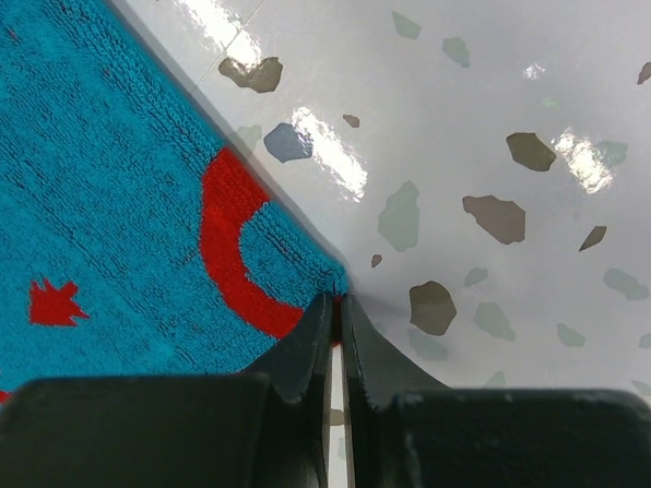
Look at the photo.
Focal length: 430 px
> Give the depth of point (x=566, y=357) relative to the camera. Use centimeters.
around 13.7cm
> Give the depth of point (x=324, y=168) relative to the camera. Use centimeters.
around 13.2cm
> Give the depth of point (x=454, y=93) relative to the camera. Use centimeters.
around 11.3cm
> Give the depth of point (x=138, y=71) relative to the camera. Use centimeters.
around 13.1cm
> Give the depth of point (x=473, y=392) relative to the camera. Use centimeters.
around 3.2cm
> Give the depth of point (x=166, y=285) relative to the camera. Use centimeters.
around 16.0cm
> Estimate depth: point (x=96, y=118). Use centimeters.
around 13.9cm
